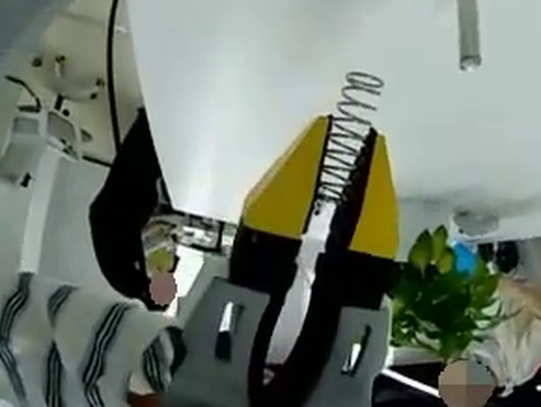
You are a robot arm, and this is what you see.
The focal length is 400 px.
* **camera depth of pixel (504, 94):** 11.5 inches
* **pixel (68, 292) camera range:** 9.2 inches
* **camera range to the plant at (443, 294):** 26.1 inches
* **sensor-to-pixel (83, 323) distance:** 8.4 inches
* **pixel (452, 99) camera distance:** 12.7 inches
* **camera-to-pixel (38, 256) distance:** 163.7 inches
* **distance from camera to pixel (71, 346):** 7.9 inches
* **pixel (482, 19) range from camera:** 8.1 inches
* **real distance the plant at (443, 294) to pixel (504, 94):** 18.4 inches
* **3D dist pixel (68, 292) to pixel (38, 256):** 188.9 inches
